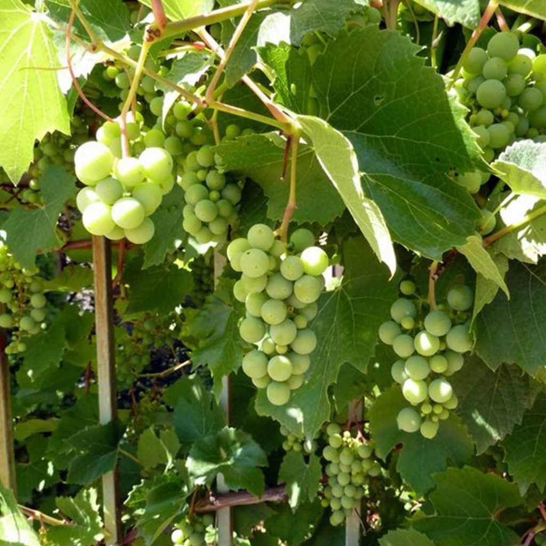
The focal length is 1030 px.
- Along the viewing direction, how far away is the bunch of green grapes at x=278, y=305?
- roughly 59.2 cm
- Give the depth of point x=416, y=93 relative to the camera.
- roughly 62.4 cm
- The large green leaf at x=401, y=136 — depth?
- roughly 64.0 cm
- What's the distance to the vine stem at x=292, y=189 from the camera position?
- roughly 60.8 cm
